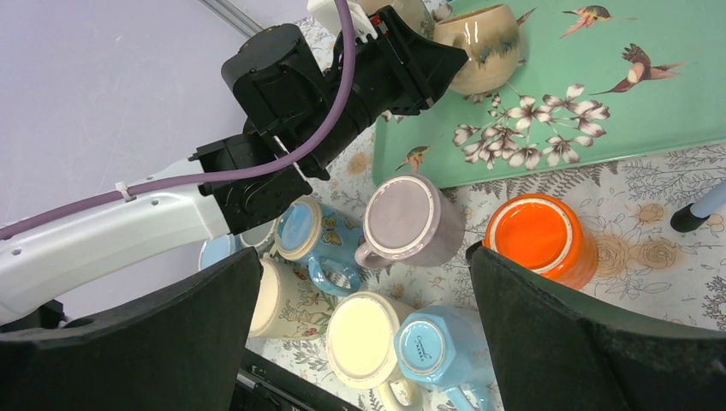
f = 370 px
Scanning the image from right to left, is the cream mug located at (482,32) passed before the blue mug located at (318,235)?
A) no
B) yes
B) yes

Using column numbers that increase to the right, is the column of the orange mug located at (538,235) the bigger number compared with the blue mug located at (318,235)?
A) no
B) yes
B) yes

As seen from the camera, a string stretched from the lilac mug located at (412,218) to the gripper would run in which direction, right or left?
A) right
B) left
B) left

Suppose the lilac mug located at (412,218) and the orange mug located at (538,235) switched positions. On which side of the orange mug located at (538,235) would the lilac mug located at (412,218) then be, left or right?
A) left
B) right
B) right

